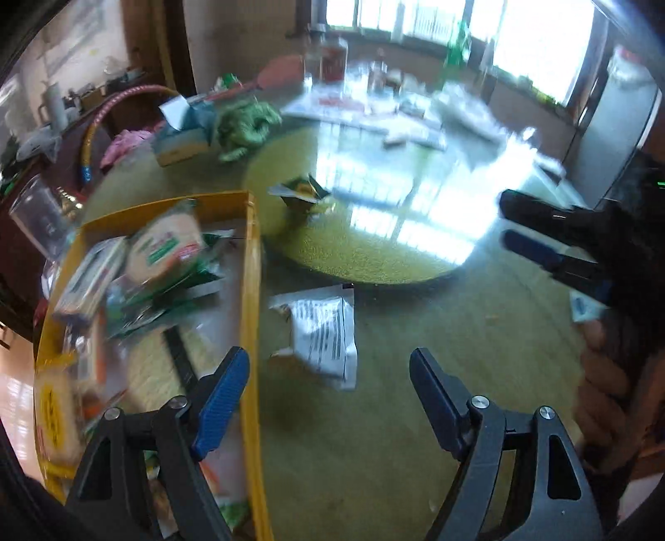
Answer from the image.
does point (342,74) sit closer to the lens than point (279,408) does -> No.
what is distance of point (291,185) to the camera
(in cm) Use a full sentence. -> Relative to the camera, point (291,185) sits at a depth of 24.5 cm.
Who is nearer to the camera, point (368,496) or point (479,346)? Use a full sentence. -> Of point (368,496) and point (479,346), the one in front from the camera's view is point (368,496).
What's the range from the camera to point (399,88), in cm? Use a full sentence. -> Point (399,88) lies at roughly 55.5 cm from the camera.
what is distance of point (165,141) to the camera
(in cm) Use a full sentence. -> The picture puts point (165,141) at a depth of 26.3 cm.
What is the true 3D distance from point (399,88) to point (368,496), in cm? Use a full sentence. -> Between point (399,88) and point (368,496), the distance is 84.2 cm.
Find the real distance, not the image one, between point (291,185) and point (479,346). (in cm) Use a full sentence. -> The direct distance between point (291,185) and point (479,346) works out to 25.5 cm.
